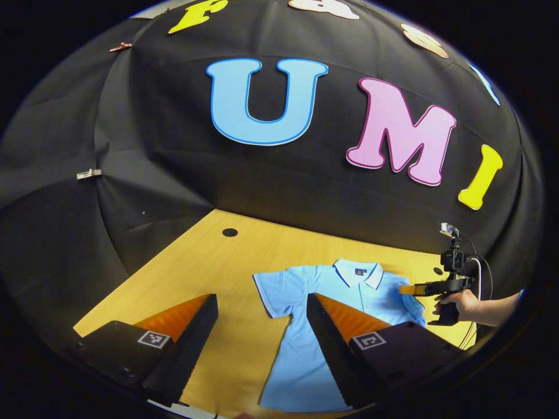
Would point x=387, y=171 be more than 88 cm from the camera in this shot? nope
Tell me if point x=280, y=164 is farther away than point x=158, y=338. yep
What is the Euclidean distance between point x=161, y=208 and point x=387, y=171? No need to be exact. about 80 cm
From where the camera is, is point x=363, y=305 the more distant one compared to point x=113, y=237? nope
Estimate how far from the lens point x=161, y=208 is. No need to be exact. about 64 cm
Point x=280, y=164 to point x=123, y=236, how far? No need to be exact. about 69 cm
